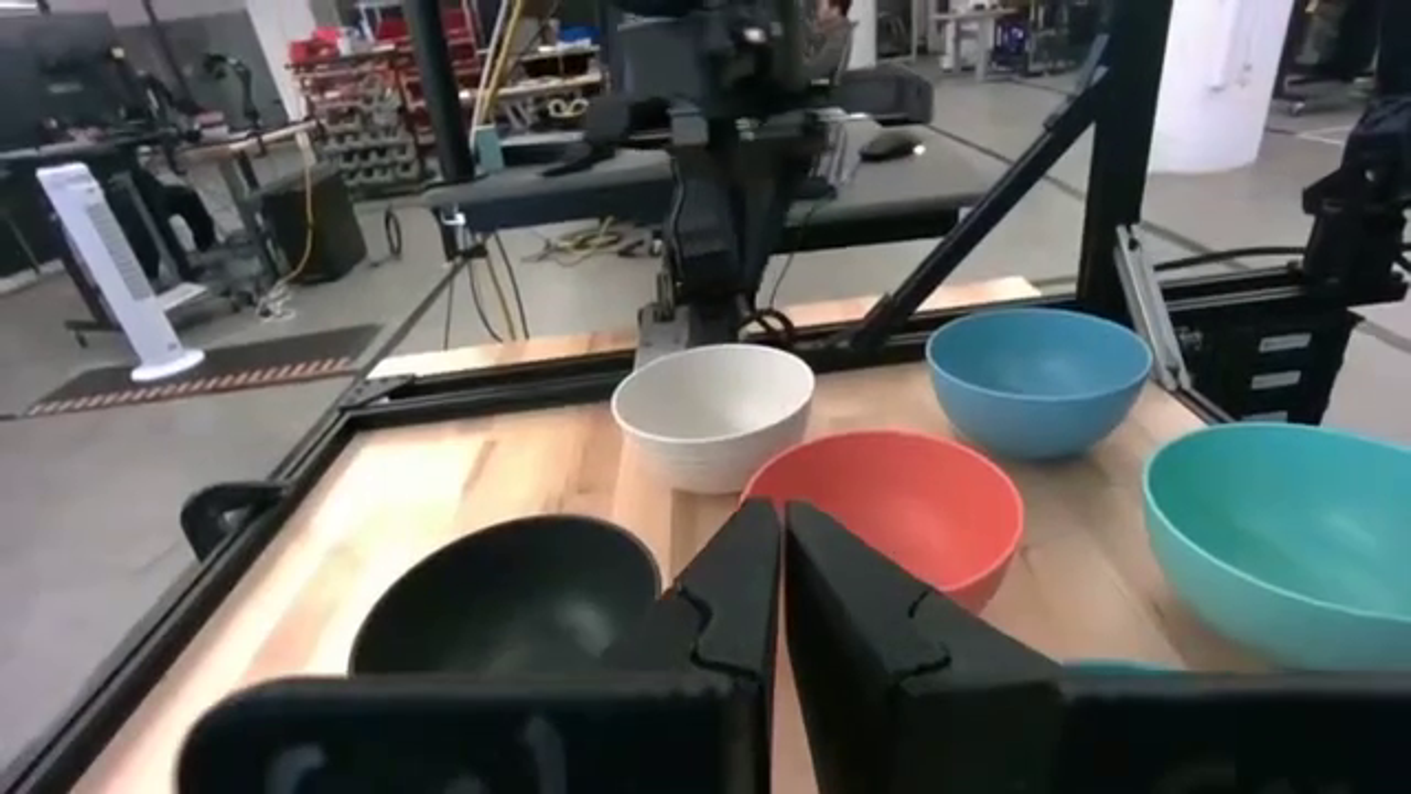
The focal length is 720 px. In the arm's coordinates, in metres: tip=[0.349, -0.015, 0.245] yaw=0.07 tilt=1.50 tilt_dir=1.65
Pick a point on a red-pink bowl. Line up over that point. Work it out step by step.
Red-pink bowl: pixel (894, 506)
Spot straight below the gripper: below the picture
Offset right in the picture ≈ 0.080 m
Offset up in the picture ≈ 0.289 m
Picture right, in the arm's axes = (cos(yaw), sin(yaw)) = (cos(0.07), sin(0.07)) = (0.998, 0.070)
Picture up, in the arm's axes = (-sin(yaw), cos(yaw)) = (-0.070, 0.998)
Move = offset right · picture right + offset up · picture up = 0.080 · (0.998, 0.070) + 0.289 · (-0.070, 0.998) = (0.060, 0.294) m
Target = tip + move = (0.349, -0.015) + (0.060, 0.294) = (0.409, 0.279) m
Distance to move = √(0.060² + 0.294²) = 0.300 m
Lined up to begin with (within 0.02 m)? 0.300 ≥ 0.02, so no
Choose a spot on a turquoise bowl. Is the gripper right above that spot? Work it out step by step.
Turquoise bowl: pixel (1284, 543)
Spot straight below the gripper: below the picture
Offset right in the picture ≈ 0.281 m
Offset up in the picture ≈ 0.231 m
Picture right, in the arm's axes = (cos(yaw), sin(yaw)) = (cos(0.07), sin(0.07)) = (0.998, 0.070)
Picture up, in the arm's axes = (-sin(yaw), cos(yaw)) = (-0.070, 0.998)
Move = offset right · picture right + offset up · picture up = 0.281 · (0.998, 0.070) + 0.231 · (-0.070, 0.998) = (0.264, 0.250) m
Target = tip + move = (0.349, -0.015) + (0.264, 0.250) = (0.613, 0.235) m
Distance to move = √(0.264² + 0.250²) = 0.364 m
Lined up (within 0.02 m)? 0.364 ≥ 0.02, so no
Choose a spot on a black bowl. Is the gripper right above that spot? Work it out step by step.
Black bowl: pixel (510, 601)
Spot straight below the gripper: below the picture
Offset right in the picture ≈ -0.150 m
Offset up in the picture ≈ 0.235 m
Picture right, in the arm's axes = (cos(yaw), sin(yaw)) = (cos(0.07), sin(0.07)) = (0.998, 0.070)
Picture up, in the arm's axes = (-sin(yaw), cos(yaw)) = (-0.070, 0.998)
Move = offset right · picture right + offset up · picture up = -0.150 · (0.998, 0.070) + 0.235 · (-0.070, 0.998) = (-0.166, 0.224) m
Target = tip + move = (0.349, -0.015) + (-0.166, 0.224) = (0.183, 0.209) m
Distance to move = √((-0.166)² + 0.224²) = 0.279 m
Lined up (within 0.02 m)? 0.279 ≥ 0.02, so no
